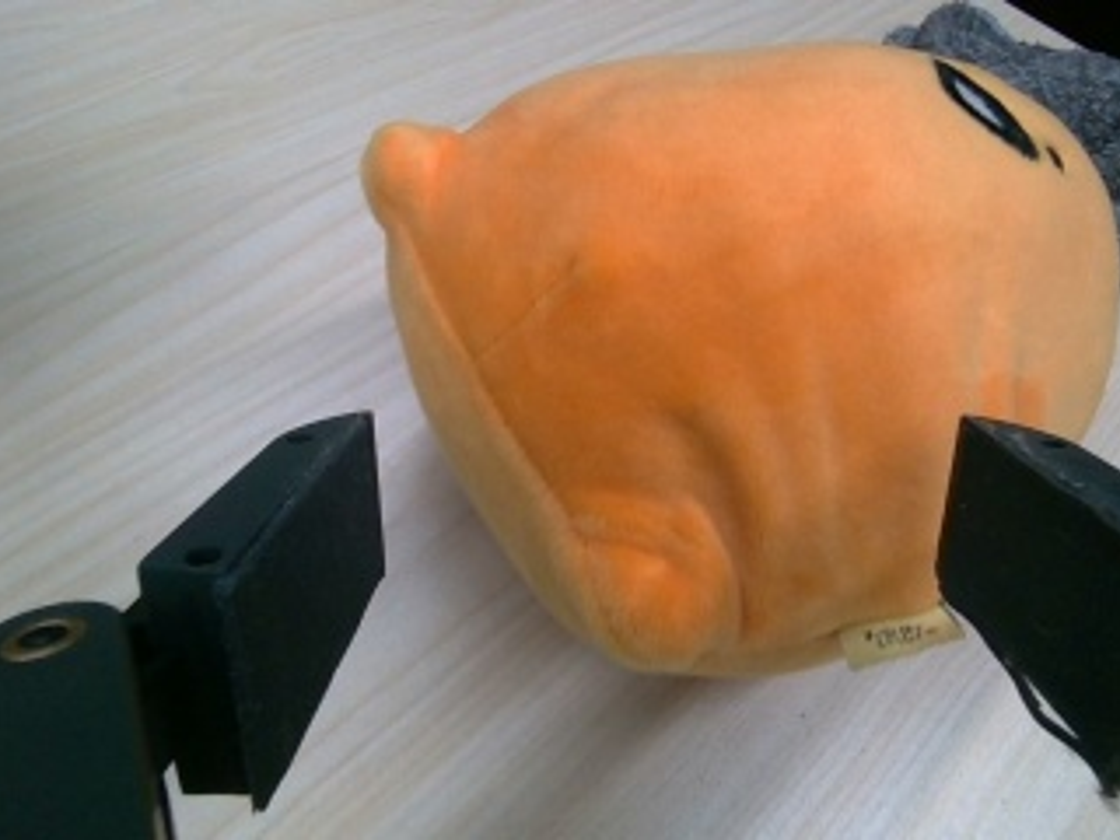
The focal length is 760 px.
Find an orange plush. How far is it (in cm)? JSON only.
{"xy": [757, 257], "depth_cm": 11.4}
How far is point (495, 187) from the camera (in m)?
0.13
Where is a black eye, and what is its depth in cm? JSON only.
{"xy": [978, 103], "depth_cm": 13.2}
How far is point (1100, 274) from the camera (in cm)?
12.6
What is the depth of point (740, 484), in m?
0.11
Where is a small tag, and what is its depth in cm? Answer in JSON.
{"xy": [887, 638], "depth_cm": 12.7}
